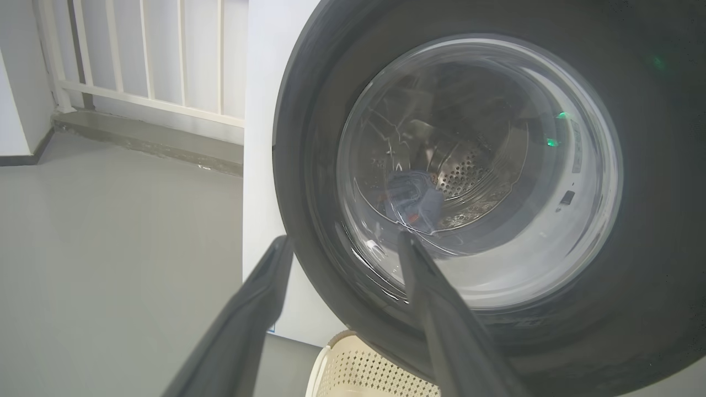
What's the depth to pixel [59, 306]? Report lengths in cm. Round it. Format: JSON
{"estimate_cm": 55}

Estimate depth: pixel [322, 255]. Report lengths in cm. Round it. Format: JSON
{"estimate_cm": 42}

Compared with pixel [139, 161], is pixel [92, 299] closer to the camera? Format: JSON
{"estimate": true}

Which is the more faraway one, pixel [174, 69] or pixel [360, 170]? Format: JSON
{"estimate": "pixel [174, 69]"}

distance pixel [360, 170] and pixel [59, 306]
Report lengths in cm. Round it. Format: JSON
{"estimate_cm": 73}

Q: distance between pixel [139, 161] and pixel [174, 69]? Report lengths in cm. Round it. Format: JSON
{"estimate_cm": 44}

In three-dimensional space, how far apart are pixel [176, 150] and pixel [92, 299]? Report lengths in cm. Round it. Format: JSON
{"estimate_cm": 84}

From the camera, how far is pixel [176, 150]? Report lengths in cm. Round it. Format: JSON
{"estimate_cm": 123}

